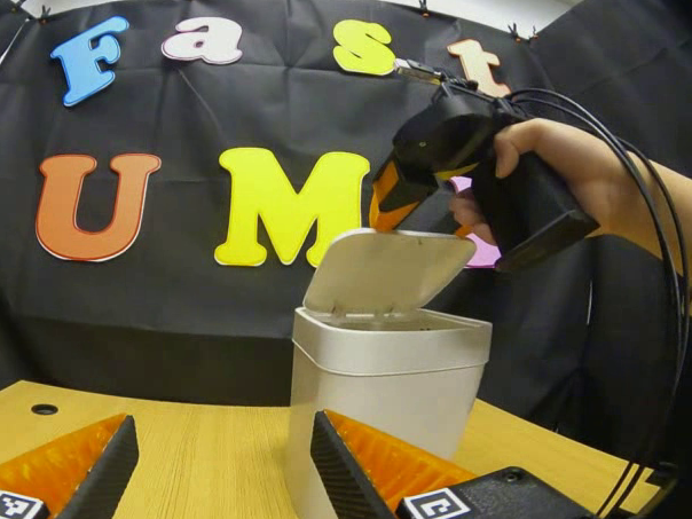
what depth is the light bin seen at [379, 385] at 0.297 meters
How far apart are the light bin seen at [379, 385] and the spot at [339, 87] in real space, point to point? 0.840 meters
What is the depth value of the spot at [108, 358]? 0.610 meters
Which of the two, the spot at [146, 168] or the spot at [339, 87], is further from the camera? the spot at [339, 87]
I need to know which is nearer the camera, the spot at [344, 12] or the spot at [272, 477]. the spot at [272, 477]
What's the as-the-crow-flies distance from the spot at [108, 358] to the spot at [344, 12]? 1.264 meters
